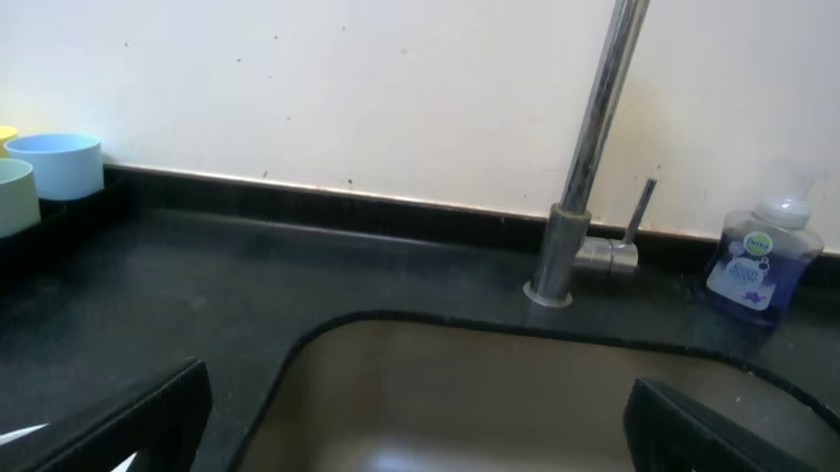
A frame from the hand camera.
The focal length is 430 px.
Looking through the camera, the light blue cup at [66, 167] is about 0.43 m away.
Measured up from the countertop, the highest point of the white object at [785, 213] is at 0.12 m.
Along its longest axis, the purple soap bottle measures 0.13 m.
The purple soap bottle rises 0.11 m from the countertop.
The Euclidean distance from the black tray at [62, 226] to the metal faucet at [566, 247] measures 0.48 m.
